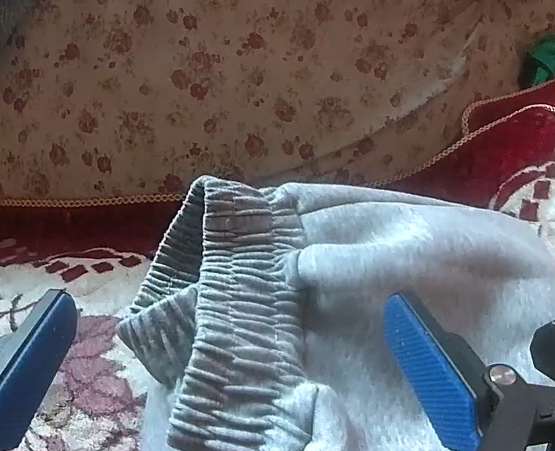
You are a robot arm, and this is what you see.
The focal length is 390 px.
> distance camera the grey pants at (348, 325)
6.4 in.
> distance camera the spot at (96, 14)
16.5 in.
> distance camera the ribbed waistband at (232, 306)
6.1 in.
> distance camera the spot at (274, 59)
19.0 in.
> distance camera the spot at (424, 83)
20.0 in.
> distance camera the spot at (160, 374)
5.7 in.
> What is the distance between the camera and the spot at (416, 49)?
20.4 in.
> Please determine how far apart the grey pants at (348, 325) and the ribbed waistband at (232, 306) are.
2.0 in.
